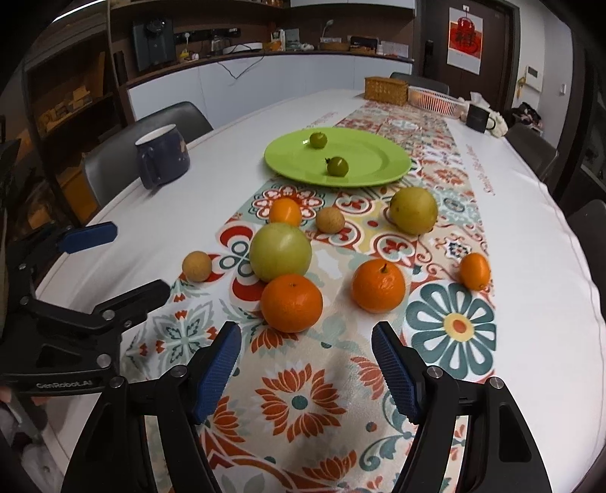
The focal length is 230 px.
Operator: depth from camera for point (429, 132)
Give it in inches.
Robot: 18.4 in.
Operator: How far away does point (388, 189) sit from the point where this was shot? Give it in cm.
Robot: 28.1 cm.
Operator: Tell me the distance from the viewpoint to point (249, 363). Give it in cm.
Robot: 14.7 cm.
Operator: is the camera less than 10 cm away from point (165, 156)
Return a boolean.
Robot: False
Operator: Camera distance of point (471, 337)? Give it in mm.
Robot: 147 mm.
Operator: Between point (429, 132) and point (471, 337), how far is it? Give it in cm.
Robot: 53.1 cm.
